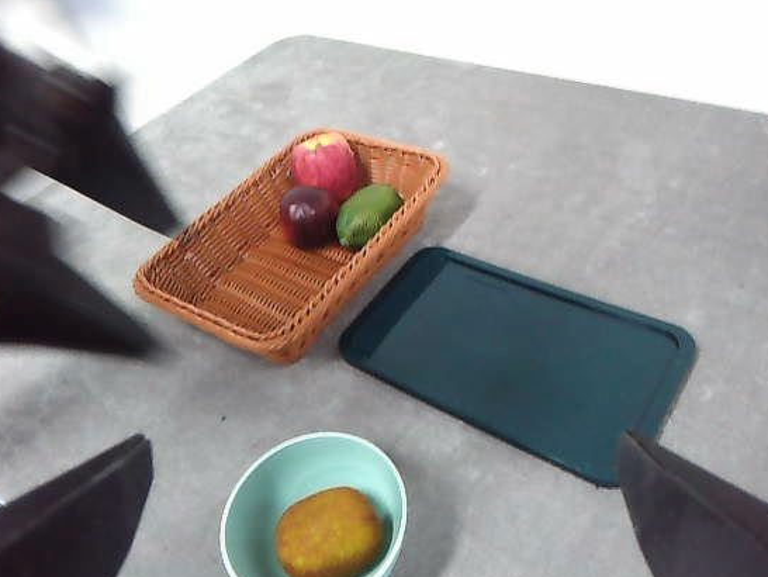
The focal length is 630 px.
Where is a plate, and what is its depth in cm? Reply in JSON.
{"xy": [521, 363], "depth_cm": 52.6}
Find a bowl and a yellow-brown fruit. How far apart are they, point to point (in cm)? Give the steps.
Bowl: pixel (253, 505), depth ≈ 43.6 cm
Yellow-brown fruit: pixel (328, 535), depth ≈ 40.7 cm
Difference across the image ≈ 5.4 cm
Depth difference = 43.6 - 40.7 = 2.9 cm
Straight-line distance = √(difference across the image² + depth difference²) = √(5.4² + 2.9²) = 6.1 cm
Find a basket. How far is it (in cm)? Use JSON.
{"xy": [248, 282], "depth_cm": 63.5}
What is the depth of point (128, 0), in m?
1.227
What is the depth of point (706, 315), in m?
0.537
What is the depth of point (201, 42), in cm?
119.2
